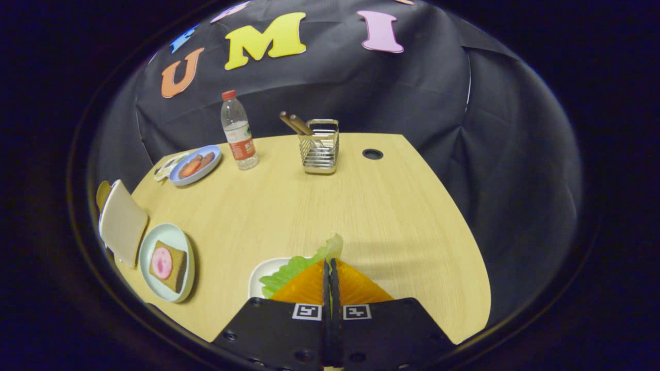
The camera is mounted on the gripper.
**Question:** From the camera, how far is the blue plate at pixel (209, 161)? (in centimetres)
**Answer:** 40.5 centimetres

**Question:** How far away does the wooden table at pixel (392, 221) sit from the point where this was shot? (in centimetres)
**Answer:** 27.0 centimetres

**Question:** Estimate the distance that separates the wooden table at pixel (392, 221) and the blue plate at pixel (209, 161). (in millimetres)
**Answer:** 541 millimetres

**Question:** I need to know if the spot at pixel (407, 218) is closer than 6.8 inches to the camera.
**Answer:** No

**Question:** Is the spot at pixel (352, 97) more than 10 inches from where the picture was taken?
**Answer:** Yes

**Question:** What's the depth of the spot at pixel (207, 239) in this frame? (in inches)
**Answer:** 8.8 inches

